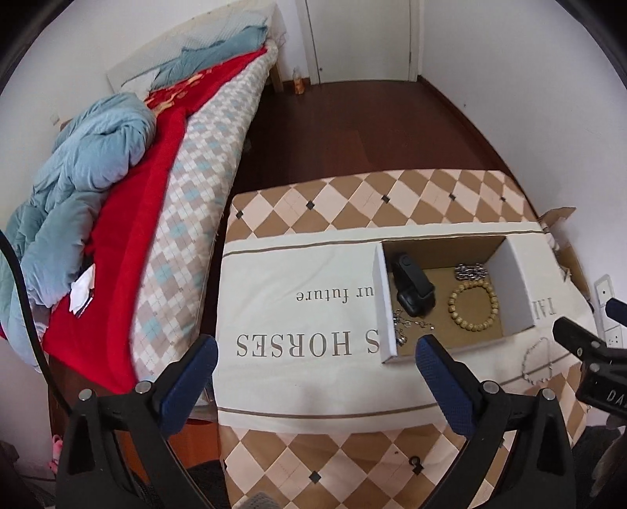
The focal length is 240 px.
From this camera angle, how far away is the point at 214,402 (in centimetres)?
32.0

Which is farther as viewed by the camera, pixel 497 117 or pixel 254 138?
pixel 254 138

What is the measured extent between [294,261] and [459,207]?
0.284m

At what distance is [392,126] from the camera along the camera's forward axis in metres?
1.190

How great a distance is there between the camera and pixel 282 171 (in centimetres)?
109.5

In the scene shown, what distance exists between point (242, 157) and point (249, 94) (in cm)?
52.1

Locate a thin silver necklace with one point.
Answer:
(401,339)

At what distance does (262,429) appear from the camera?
0.233 metres

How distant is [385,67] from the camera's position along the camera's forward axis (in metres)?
1.452

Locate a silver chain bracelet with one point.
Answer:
(470, 271)

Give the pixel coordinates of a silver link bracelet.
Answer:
(537, 362)

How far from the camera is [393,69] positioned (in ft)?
4.808

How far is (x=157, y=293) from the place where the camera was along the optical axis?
0.315 meters

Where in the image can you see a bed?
(129, 176)

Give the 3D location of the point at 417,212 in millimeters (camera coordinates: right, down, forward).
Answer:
(159, -84, 345)

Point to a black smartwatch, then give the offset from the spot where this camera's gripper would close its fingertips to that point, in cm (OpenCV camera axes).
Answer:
(412, 284), offset (10.5, -1.5, 11.5)

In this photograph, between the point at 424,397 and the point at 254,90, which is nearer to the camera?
the point at 424,397

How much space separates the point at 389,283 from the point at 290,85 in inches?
80.86

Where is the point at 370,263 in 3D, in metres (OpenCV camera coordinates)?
(0.074, -0.003, 0.316)

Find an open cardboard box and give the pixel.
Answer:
(523, 280)

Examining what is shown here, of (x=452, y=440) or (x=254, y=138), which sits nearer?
(x=452, y=440)

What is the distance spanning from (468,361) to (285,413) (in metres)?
0.231

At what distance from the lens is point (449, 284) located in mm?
285
